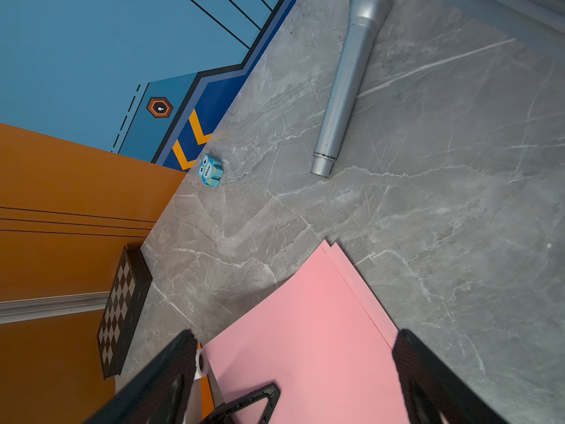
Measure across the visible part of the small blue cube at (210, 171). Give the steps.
True span: about 5.4 cm
Edge pixels: (205, 184), (215, 159)
Span in the image = sqrt((215 - 205)^2 + (184 - 159)^2) = 27 px
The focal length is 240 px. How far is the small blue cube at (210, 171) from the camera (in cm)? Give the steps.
Distance = focal length * true span / span in the image = 240 * 5.4 / 27 = 48.0 cm
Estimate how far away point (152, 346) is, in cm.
59.4
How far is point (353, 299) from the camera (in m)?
0.280
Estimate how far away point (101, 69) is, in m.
0.397
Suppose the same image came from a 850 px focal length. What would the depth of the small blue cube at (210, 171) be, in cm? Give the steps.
Distance = focal length * true span / span in the image = 850 * 5.4 / 27 = 170.0 cm
